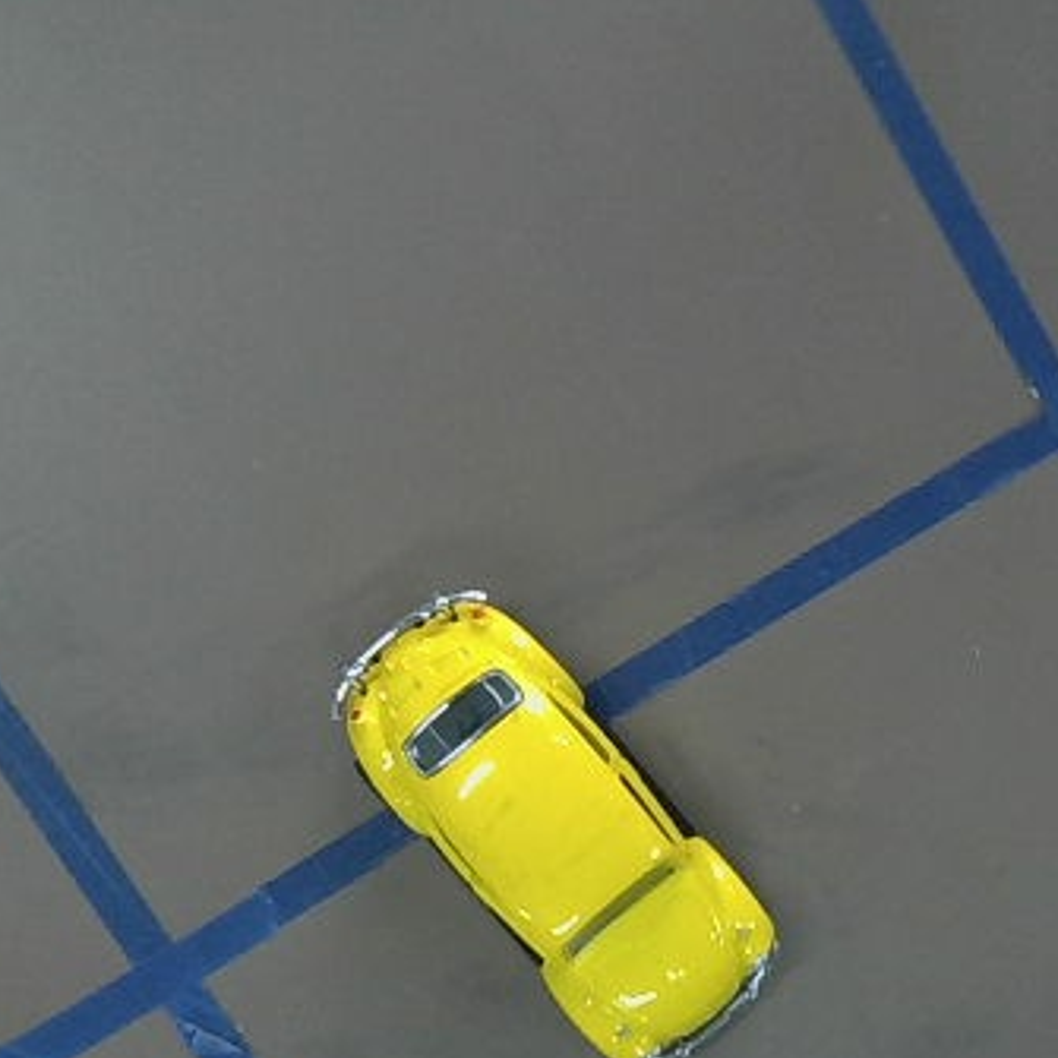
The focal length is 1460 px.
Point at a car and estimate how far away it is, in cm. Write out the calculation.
Location: (478, 743)
Edge pixels: (385, 631), (722, 1024)
Apparent span = sqrt((722 - 385)**2 + (1024 - 631)**2) = 518 px
Physical span ~ 11.3 cm
Distance from the camera = focal length * physical span / apparent span = 1460 * 11.3 / 518 = 31.8 cm
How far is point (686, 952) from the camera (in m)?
0.310
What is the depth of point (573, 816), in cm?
29.6
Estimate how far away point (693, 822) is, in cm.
33.6
